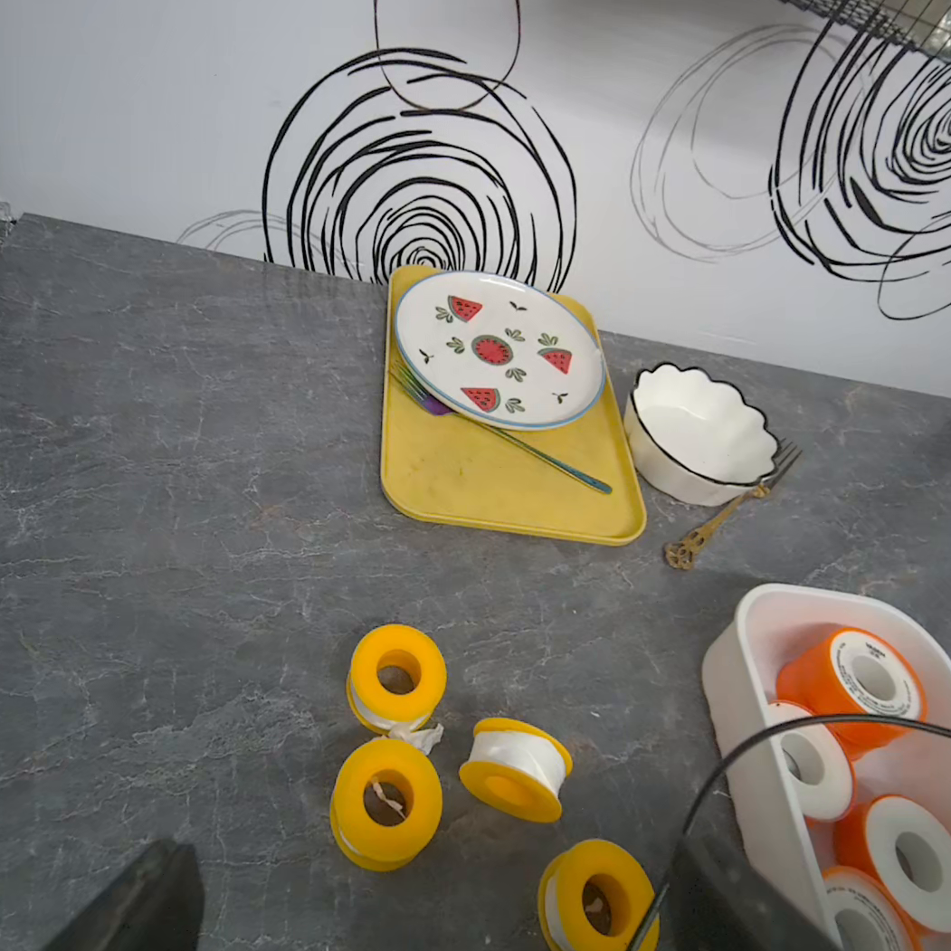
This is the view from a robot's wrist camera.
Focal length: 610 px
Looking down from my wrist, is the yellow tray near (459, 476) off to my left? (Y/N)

N

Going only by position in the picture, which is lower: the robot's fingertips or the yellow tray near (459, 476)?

The robot's fingertips are lower in the picture.

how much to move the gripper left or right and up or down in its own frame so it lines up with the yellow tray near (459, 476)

Move 2.2 cm right and 10.6 cm down.

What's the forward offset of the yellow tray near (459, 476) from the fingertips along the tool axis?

Close to 39.1 cm.

